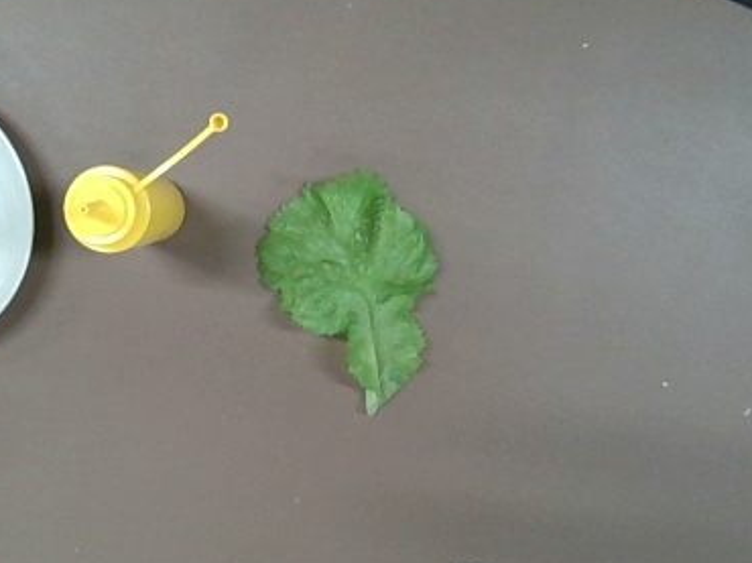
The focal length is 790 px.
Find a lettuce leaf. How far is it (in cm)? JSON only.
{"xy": [352, 265], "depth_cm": 54.7}
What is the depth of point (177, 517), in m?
0.592
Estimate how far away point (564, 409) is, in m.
0.573
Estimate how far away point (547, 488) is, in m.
0.580
